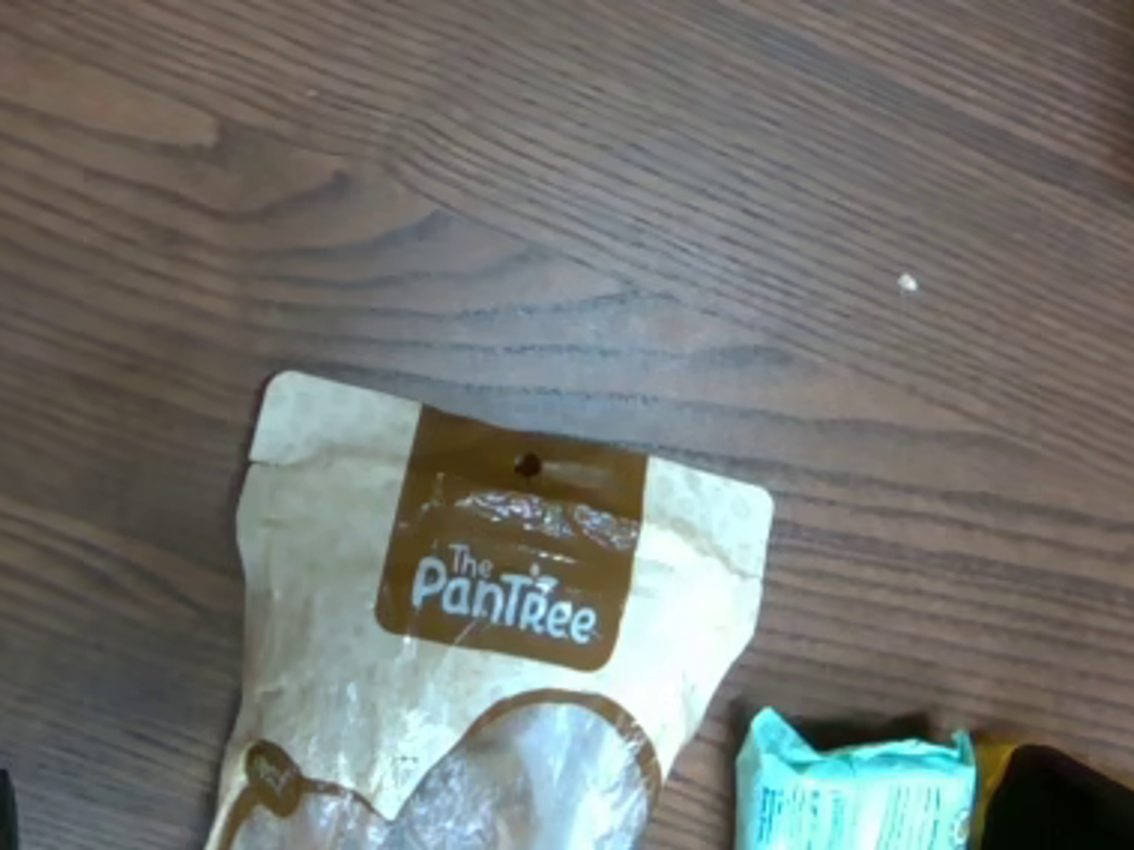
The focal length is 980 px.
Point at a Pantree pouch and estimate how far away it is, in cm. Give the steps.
Pixel: (504, 576)
Edges: (245, 686), (668, 766)
Size in the image = √((668 − 245)² + (766 − 686)²) = 430 px
True size ≈ 12.7 cm
Distance = focal length × true size ÷ size in the image = 980 × 12.7 ÷ 430 = 28.9 cm
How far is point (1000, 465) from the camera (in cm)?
31.9
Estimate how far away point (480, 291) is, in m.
0.293
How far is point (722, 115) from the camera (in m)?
0.298
